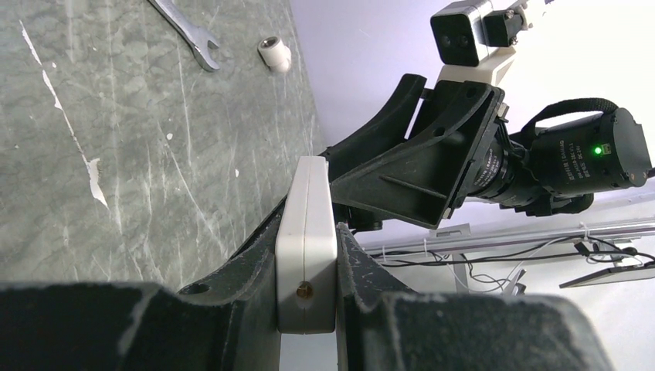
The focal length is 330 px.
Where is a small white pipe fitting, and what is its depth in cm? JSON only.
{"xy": [273, 50], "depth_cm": 49.9}
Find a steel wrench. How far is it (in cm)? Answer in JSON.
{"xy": [201, 40], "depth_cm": 34.5}
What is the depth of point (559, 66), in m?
0.68
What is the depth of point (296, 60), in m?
0.69
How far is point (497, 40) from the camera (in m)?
0.23
